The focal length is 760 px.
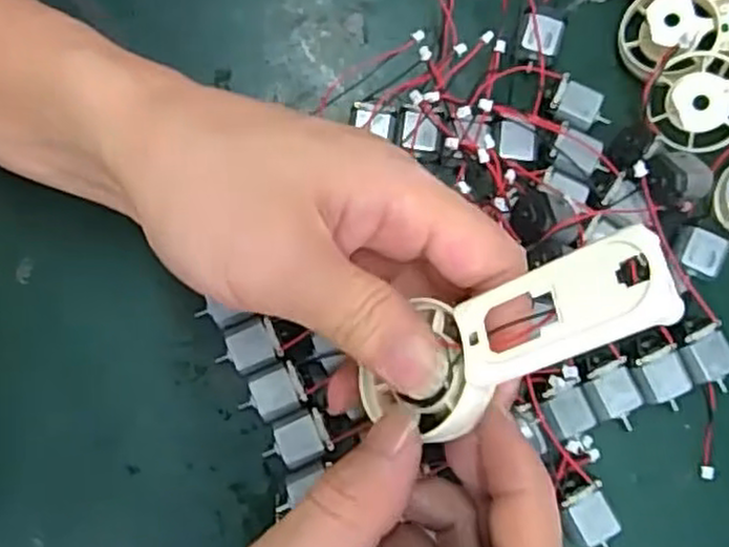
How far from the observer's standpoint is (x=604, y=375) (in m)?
0.293

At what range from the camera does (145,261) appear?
1.016 feet

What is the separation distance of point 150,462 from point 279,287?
0.136 meters

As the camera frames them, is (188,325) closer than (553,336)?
No

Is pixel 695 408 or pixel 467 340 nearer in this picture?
pixel 467 340

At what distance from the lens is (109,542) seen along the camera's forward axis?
0.291m

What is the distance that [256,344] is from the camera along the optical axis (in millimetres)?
292

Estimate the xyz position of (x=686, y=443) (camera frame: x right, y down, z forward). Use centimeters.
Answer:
(12.4, 6.5, 30.5)

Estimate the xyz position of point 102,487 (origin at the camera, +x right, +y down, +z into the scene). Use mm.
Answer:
(-102, 82, 296)

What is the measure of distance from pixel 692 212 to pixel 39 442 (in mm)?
279

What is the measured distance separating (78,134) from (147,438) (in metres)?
0.134

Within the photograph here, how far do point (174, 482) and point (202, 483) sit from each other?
0.036 ft

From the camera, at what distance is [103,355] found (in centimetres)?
30.5

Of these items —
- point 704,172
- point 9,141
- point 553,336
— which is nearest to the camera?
point 553,336

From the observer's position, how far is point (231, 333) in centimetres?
29.2

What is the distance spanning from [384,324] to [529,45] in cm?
16.6

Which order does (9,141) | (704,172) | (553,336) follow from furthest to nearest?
(704,172)
(9,141)
(553,336)

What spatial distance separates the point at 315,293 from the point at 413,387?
1.45 inches

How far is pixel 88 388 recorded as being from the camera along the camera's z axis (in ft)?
0.996

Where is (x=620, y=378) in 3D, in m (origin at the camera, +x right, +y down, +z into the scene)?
(0.096, 0.039, 0.293)

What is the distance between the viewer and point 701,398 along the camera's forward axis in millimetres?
306

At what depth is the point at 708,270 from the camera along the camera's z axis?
30.2 centimetres

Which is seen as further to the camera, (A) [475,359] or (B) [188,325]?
(B) [188,325]
